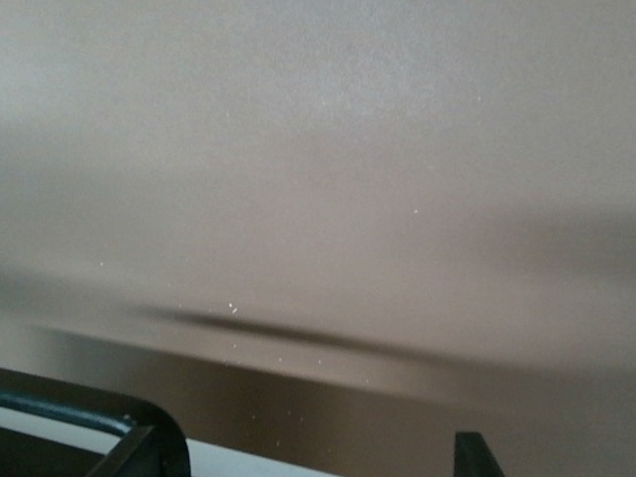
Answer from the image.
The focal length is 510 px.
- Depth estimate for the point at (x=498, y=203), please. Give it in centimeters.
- about 24.4 cm
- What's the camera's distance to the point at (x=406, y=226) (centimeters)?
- about 26.2 cm
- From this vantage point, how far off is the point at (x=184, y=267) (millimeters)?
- about 318 mm
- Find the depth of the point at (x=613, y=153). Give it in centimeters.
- about 22.2 cm
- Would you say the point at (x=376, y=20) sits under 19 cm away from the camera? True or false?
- false
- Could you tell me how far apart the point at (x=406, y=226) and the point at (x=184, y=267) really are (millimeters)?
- about 143 mm
